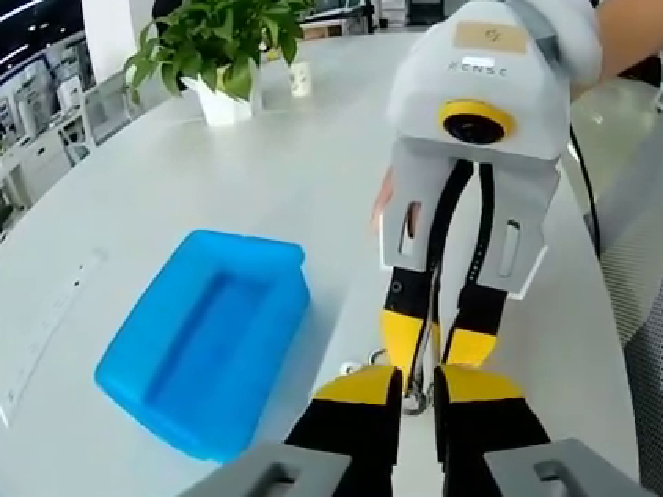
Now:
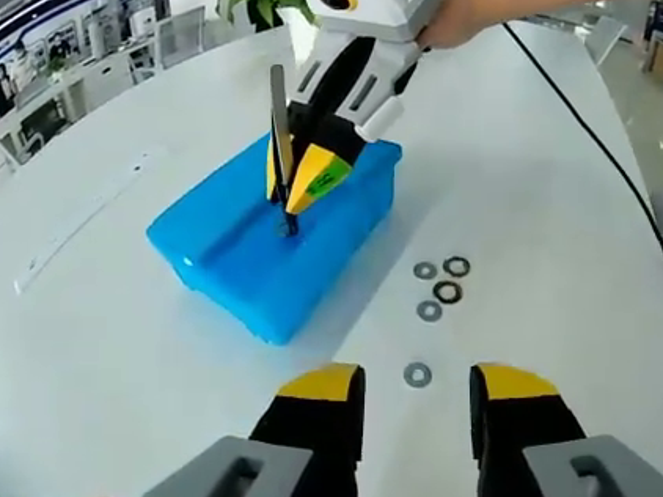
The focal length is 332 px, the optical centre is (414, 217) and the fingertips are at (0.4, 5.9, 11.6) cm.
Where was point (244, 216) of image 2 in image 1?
[179, 334]
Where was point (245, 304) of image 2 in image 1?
[192, 433]
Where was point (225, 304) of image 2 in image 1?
[172, 439]
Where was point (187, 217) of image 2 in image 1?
[129, 350]
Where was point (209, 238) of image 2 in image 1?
[150, 368]
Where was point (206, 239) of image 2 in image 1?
[148, 371]
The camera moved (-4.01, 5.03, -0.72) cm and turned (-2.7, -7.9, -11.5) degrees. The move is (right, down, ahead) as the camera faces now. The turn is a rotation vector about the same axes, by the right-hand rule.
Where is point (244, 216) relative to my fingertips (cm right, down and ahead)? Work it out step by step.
Match in image 1: (179, 334)
Lens distortion: too large to triangulate
Estimated depth: about 25.5 cm
Right of the camera: about -14.4 cm
Down from the camera: about -0.1 cm
Offset = (right, down, depth) - fingertips = (-14.4, -0.1, 25.5) - (0.4, 5.9, 11.6) = (-14.8, -6.0, 13.9) cm
Between the fingers? no
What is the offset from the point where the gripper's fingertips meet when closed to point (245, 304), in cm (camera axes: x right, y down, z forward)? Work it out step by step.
Match in image 1: (192, 433)
Lens distortion: too large to triangulate
Estimated depth: about 14.2 cm
Right of the camera: about -8.1 cm
Down from the camera: about 4.2 cm
Offset = (right, down, depth) - fingertips = (-8.1, 4.2, 14.2) - (0.4, 5.9, 11.6) = (-8.5, -1.7, 2.6) cm
Between the fingers? no
